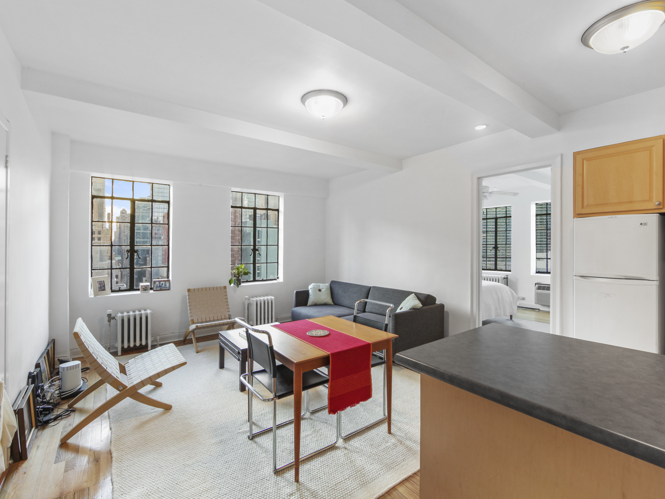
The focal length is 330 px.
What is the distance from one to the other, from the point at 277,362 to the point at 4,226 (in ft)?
6.42

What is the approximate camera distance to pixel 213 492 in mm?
1957

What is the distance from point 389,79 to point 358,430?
272cm

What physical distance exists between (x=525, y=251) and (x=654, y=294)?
5117 mm

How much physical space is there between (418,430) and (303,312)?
282 centimetres

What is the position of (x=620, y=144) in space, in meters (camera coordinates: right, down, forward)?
(2.48, -0.90, 2.71)

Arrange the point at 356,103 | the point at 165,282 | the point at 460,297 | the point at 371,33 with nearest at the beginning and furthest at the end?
the point at 371,33 → the point at 356,103 → the point at 460,297 → the point at 165,282

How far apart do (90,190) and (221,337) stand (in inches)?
107

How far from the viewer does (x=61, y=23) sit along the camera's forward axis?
204 cm

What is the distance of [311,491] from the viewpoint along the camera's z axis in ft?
6.38

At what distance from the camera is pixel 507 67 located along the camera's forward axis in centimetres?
232

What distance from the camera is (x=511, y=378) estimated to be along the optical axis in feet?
2.85

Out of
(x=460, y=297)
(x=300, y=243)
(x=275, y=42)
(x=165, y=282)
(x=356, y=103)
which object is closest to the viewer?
(x=275, y=42)

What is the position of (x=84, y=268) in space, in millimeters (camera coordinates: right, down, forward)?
(-3141, 235, 4350)

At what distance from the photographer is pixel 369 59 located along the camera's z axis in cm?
227

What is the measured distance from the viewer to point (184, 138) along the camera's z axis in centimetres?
398

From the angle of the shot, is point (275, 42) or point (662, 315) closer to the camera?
point (275, 42)

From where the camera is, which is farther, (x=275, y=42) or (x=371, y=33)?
(x=275, y=42)

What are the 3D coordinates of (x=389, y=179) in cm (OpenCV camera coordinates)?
(91, -109, 511)

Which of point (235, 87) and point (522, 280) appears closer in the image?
point (235, 87)

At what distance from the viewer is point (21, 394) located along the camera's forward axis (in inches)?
100

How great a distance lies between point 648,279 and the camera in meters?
2.43

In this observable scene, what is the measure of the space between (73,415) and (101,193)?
118 inches
